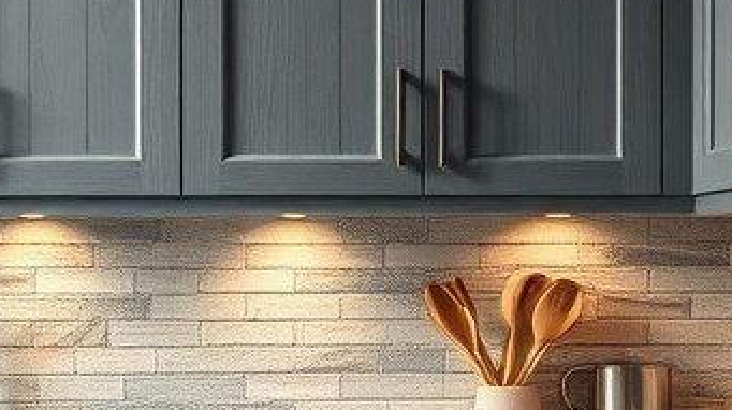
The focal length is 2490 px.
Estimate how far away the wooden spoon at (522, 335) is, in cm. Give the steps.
Edges: (528, 271), (515, 387)
Actual size across the view: about 21.7 cm
Size in the image = sqrt((528 - 515)^2 + (387 - 271)^2) = 117 px
Distance = focal length * actual size / size in the image = 2490 * 21.7 / 117 = 461.8 cm
